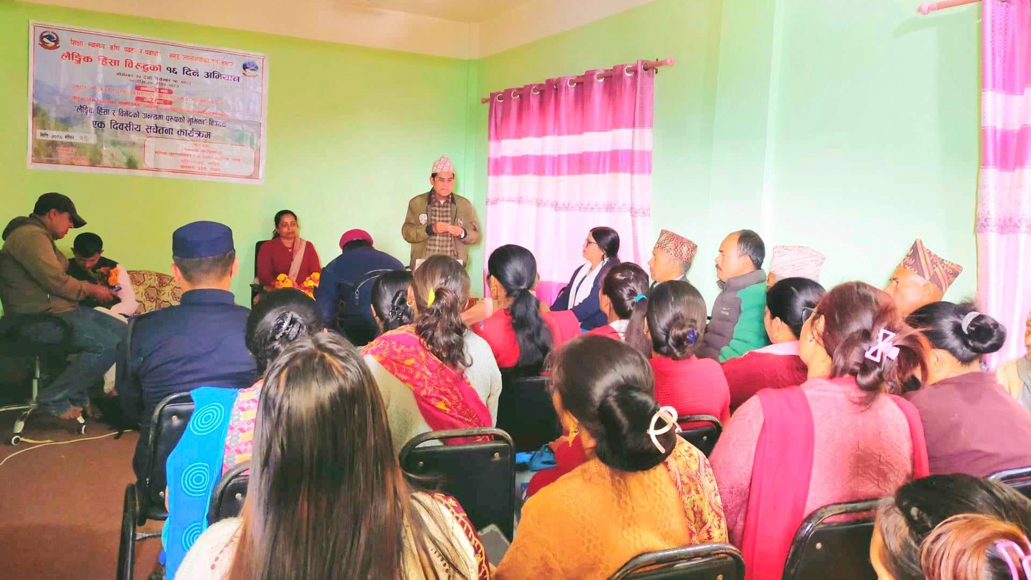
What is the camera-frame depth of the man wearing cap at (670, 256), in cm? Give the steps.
Edge pixels: (672, 231), (654, 284)
Real size parallel to the image plane ≈ 31.4 cm
Apparent size = √((672 − 654)² + (284 − 231)²) = 56 px
Focal length ≈ 700 px
Depth = focal length × real size / apparent size = 700 × 31.4 / 56 = 392.5 cm
